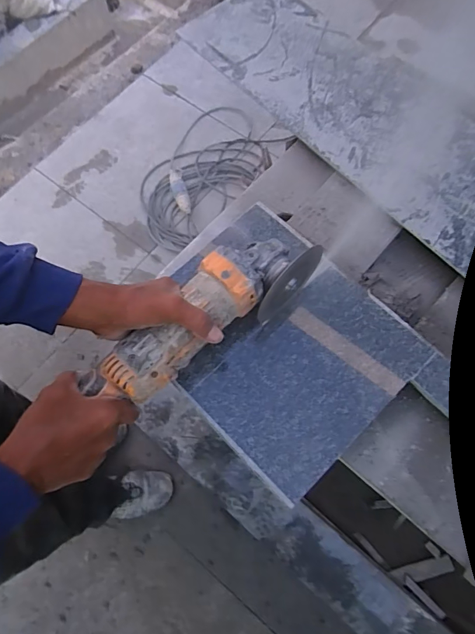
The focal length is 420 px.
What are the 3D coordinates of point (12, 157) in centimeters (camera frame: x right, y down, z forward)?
(-91.4, -64.6, 170.7)

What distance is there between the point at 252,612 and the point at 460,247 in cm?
100.5

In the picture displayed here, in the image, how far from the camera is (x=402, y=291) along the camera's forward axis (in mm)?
569

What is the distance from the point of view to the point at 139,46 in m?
1.922

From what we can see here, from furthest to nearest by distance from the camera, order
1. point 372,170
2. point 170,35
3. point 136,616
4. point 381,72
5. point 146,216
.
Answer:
point 170,35
point 146,216
point 136,616
point 381,72
point 372,170

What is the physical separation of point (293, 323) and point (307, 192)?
0.220 m

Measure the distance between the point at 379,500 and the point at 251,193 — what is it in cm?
93.7

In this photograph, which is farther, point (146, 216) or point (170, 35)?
point (170, 35)

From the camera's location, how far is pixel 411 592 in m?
1.028

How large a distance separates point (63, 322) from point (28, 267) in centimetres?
7.1

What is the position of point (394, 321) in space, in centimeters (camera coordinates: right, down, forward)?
(19.4, 0.5, 52.0)

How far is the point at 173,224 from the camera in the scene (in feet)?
4.791

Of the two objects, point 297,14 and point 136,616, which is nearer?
point 297,14

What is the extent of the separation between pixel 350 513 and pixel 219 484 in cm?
36.5

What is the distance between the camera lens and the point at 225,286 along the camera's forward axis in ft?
1.470

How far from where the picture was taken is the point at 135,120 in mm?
1679

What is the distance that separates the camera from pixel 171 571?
1.109 meters

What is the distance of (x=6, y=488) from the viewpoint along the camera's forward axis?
0.331m

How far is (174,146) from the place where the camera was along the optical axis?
1623 mm

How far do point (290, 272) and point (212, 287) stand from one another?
0.293 feet

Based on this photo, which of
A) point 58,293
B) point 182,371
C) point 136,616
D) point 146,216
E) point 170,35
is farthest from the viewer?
point 170,35

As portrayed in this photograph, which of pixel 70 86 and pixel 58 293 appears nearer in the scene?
pixel 58 293

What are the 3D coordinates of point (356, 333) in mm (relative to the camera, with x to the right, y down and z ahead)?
(146, 20, 515)
